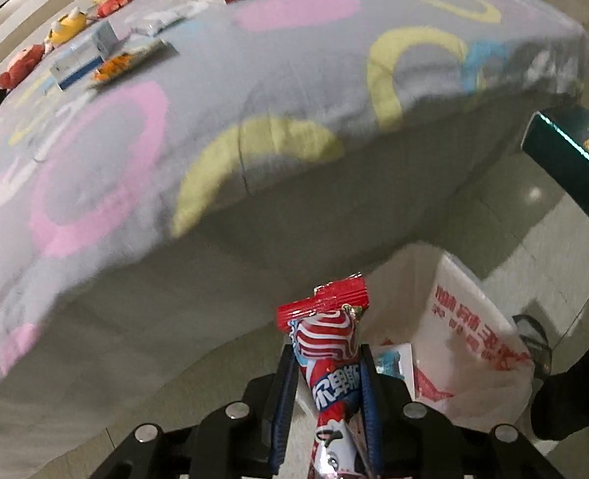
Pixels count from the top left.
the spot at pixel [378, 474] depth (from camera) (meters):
0.056
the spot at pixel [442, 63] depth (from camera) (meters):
0.152
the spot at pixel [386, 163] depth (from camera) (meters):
0.209
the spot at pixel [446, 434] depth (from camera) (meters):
0.057
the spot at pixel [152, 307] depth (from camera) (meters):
0.181
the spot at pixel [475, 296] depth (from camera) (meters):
0.288
